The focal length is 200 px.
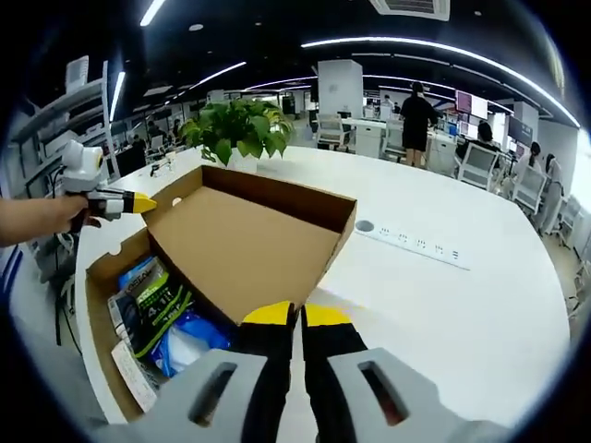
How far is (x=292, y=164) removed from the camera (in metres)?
0.784

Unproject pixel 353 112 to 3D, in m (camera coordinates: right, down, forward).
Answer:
(1.584, -2.958, 4.677)

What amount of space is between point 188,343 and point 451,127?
5.577 m

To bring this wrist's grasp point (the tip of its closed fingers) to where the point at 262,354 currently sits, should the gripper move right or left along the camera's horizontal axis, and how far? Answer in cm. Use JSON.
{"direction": "left", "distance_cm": 2.4}

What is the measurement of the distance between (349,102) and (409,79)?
215.5 centimetres

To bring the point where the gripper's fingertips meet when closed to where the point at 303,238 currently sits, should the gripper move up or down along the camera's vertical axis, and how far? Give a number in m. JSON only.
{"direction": "up", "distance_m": 0.033}

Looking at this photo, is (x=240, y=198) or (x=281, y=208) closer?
(x=281, y=208)

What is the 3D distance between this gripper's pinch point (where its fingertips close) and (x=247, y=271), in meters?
0.086

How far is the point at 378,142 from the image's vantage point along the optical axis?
8.576 ft

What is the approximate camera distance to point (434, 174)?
2.233 ft

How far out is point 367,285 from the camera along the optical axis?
0.876 ft

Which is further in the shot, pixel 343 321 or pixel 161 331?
pixel 161 331

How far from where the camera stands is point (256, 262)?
19.6 centimetres

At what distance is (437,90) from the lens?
3622mm

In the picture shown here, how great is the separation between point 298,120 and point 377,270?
5.826m

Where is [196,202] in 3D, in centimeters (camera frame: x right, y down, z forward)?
(-16.9, -2.7, 29.8)

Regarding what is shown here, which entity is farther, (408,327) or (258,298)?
(408,327)

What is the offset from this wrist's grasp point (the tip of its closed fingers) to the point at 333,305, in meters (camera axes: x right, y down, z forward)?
(0.040, 0.064, 0.117)

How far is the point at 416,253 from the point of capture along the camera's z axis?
1.027ft

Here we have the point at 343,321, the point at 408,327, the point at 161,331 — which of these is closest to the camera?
the point at 343,321

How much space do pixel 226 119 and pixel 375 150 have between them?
273.1cm

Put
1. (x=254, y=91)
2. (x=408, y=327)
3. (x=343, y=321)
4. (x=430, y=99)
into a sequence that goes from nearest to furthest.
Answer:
1. (x=343, y=321)
2. (x=408, y=327)
3. (x=430, y=99)
4. (x=254, y=91)

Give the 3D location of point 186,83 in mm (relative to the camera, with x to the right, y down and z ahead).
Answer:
(-3474, -4292, 4347)

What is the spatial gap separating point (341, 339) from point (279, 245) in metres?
0.145

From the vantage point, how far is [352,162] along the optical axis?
0.784 m

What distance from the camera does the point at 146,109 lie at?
13.691 feet

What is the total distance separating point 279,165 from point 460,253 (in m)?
0.702
